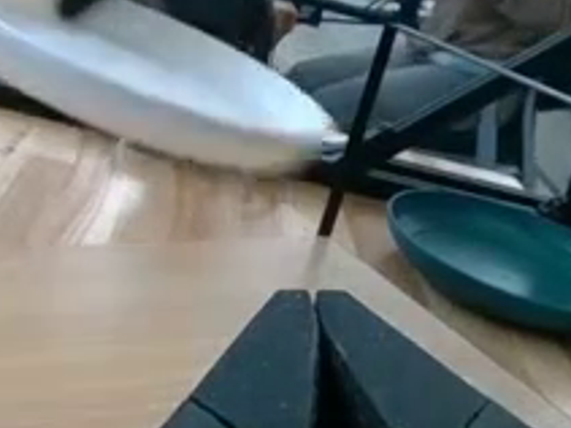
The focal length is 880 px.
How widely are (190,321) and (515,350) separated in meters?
0.26

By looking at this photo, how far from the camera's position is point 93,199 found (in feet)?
2.04

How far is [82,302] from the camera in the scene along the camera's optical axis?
0.40 meters

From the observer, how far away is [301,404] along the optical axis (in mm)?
74

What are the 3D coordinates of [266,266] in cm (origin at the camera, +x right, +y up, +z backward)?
(-1.1, -2.8, -47.7)

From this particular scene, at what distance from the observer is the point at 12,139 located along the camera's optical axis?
68.2 cm

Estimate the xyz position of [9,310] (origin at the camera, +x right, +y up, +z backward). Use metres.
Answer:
(-0.120, -0.041, -0.376)

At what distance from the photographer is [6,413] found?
1.042ft

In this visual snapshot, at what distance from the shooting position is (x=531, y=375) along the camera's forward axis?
0.55m

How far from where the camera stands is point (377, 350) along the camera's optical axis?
0.09 meters

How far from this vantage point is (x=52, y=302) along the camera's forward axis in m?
0.39

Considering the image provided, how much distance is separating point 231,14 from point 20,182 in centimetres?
22.4

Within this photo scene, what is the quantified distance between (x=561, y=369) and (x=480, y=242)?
161mm

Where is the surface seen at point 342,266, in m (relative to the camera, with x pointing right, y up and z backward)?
(0.031, -0.029, -0.504)

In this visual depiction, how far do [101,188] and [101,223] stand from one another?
0.06m

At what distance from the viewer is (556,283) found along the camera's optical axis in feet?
2.22
